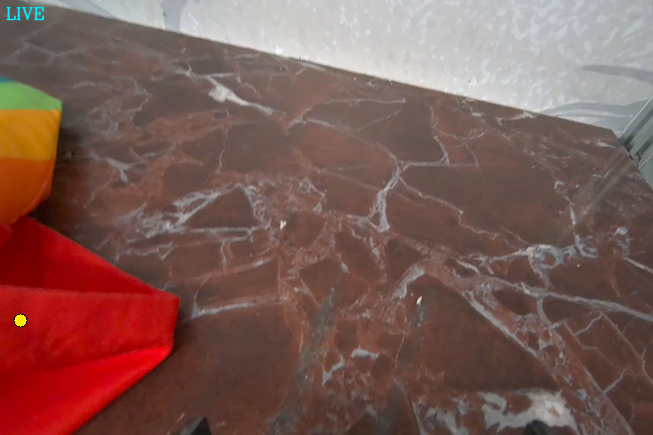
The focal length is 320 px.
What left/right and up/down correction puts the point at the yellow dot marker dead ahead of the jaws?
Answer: 0.107 m to the left and 0.025 m up should do it.
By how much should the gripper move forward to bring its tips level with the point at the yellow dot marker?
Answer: Roughly 0.020 m.
